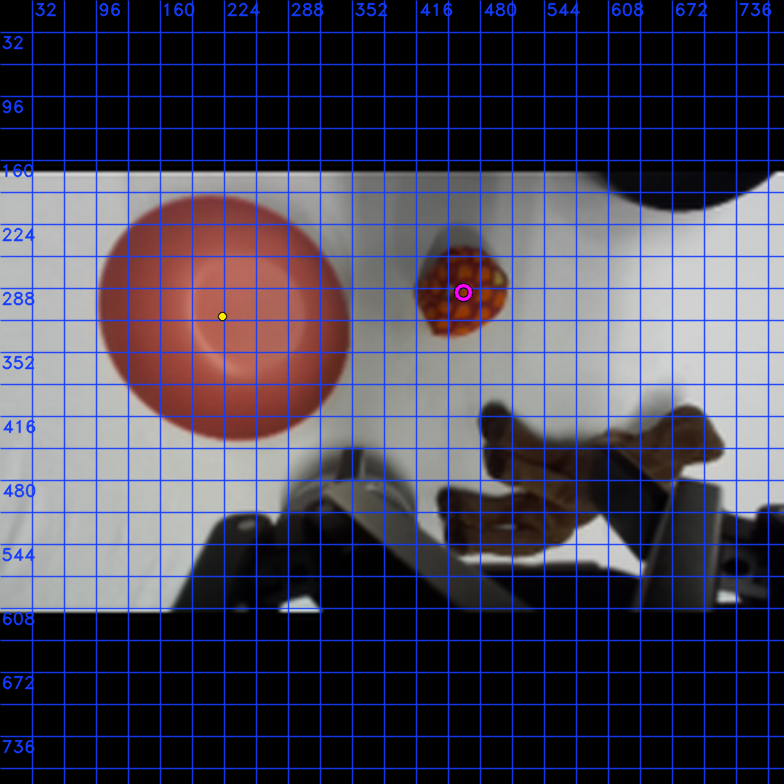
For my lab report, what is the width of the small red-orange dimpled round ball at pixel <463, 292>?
I'd say 6.6 centimetres.

